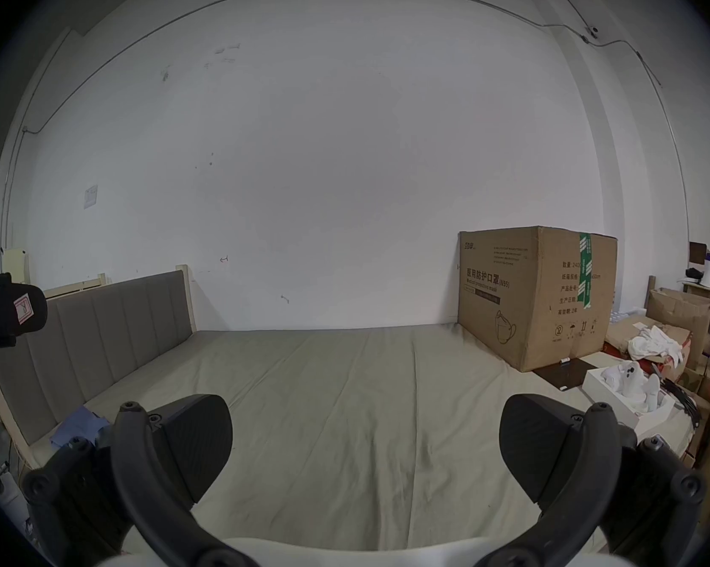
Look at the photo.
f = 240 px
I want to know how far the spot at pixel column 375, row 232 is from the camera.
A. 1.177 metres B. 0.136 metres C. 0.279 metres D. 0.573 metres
A.
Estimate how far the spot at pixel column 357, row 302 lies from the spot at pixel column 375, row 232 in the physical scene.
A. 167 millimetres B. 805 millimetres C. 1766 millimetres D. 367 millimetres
D.
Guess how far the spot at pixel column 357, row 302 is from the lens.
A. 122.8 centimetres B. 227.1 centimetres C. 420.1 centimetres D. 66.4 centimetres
A.
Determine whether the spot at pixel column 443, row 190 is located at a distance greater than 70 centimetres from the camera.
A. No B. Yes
B.
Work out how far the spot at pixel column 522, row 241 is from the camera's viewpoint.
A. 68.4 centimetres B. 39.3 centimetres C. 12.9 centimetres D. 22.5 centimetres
A.
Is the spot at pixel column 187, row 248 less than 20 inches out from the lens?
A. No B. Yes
A.
